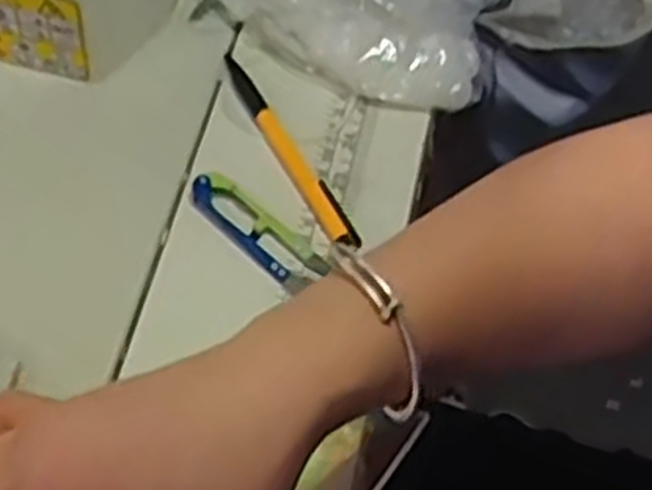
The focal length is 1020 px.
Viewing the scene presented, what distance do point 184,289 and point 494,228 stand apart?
0.178m

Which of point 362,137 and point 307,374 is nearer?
point 307,374

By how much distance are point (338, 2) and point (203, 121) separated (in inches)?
3.66

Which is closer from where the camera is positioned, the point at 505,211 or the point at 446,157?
the point at 505,211

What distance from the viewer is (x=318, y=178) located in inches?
20.11

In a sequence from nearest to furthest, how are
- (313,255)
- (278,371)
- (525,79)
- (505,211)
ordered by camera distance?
(278,371) < (505,211) < (313,255) < (525,79)

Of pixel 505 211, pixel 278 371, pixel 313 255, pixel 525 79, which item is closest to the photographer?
pixel 278 371

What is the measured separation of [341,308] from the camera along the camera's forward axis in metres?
0.327

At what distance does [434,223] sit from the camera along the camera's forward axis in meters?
0.370

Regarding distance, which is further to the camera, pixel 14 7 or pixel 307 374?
pixel 14 7

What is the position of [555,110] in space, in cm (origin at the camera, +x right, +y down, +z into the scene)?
(14.9, -8.7, 65.6)

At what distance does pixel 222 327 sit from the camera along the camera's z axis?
47.0cm

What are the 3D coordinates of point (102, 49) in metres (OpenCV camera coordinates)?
(-0.113, -0.099, 0.525)

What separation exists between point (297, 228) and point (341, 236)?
0.074 feet

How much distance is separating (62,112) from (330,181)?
141 millimetres

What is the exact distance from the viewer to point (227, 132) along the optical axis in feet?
1.717

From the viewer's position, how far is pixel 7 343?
0.463m

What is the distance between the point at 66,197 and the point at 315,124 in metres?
0.130

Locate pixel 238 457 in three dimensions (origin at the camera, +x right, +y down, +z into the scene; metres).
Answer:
(-0.025, 0.060, 0.289)

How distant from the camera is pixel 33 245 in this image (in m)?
0.494

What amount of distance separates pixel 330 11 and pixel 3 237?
7.77 inches

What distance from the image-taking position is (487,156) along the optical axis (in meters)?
0.656

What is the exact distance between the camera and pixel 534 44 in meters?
0.593
